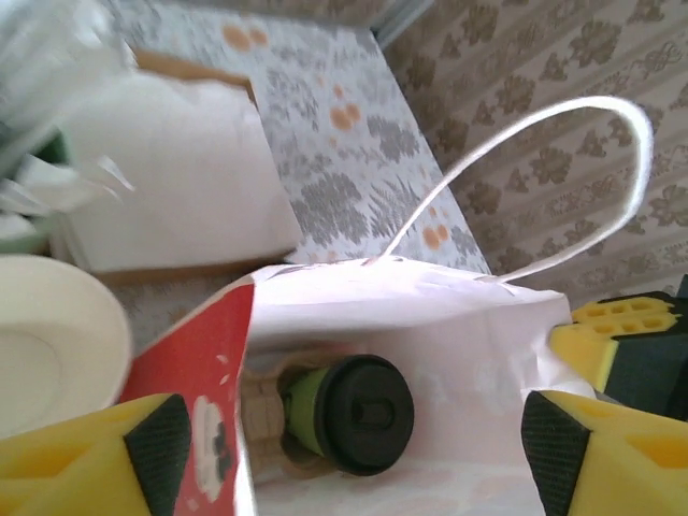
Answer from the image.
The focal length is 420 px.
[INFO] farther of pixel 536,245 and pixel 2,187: pixel 536,245
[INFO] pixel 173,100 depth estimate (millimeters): 407
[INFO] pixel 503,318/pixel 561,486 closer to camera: pixel 561,486
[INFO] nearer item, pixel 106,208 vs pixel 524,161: pixel 106,208
